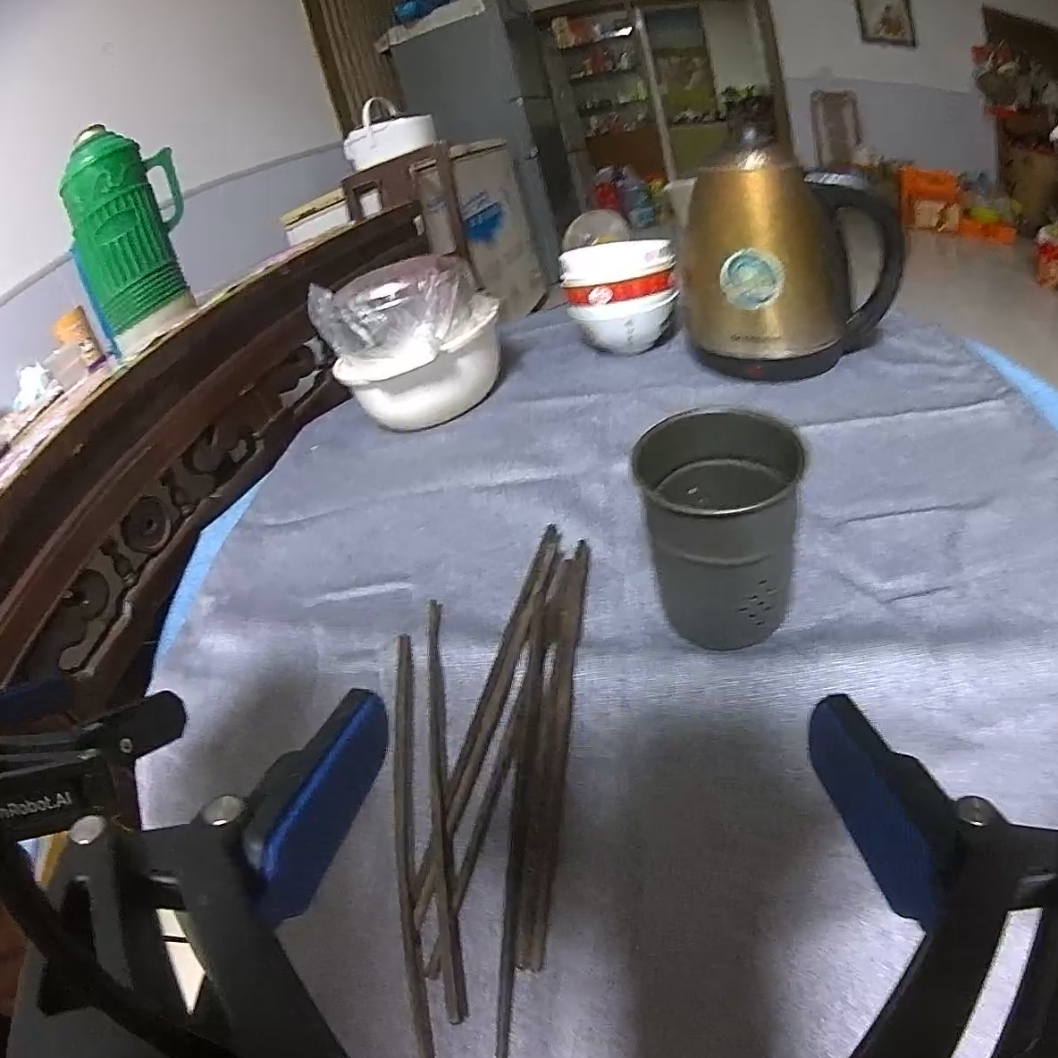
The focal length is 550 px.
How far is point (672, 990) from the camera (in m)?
0.163
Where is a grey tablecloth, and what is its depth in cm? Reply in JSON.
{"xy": [943, 624], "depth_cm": 25.6}
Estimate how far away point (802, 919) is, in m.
0.174
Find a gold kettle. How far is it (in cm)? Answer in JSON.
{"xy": [773, 266], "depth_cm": 40.0}
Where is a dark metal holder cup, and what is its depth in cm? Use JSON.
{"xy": [719, 525], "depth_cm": 21.9}
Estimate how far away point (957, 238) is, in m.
2.791
